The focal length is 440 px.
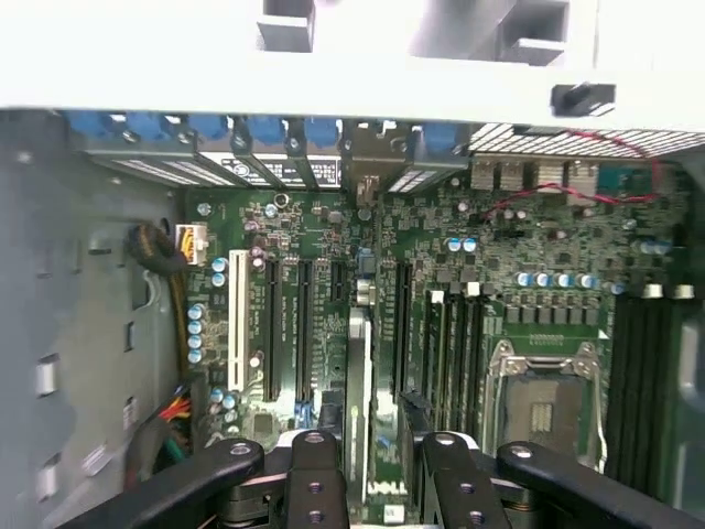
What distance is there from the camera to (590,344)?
0.922 ft

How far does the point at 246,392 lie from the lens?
275 mm

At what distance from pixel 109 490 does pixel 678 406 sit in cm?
33.9

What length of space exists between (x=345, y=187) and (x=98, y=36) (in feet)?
0.510

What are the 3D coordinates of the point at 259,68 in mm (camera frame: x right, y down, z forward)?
(-26, -56, 120)

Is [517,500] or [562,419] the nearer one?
[517,500]

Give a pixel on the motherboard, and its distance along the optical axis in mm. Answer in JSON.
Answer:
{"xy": [528, 244], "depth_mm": 277}

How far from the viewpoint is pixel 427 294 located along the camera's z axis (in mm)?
276

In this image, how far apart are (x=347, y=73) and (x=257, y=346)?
0.195 m

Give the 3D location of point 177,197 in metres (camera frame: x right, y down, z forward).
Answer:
(-0.107, -0.044, 0.267)

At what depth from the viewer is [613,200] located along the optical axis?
27.3 centimetres

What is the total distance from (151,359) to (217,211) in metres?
0.096

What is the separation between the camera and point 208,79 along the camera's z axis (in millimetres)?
120

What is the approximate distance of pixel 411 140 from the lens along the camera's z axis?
0.160 m

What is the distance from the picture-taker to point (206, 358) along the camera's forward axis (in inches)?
10.79

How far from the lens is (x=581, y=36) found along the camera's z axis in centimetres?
28.9

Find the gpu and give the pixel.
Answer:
(359, 408)

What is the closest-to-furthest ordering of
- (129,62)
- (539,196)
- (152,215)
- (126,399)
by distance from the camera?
(129,62)
(126,399)
(152,215)
(539,196)

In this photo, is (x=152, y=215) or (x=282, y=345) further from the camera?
(x=282, y=345)
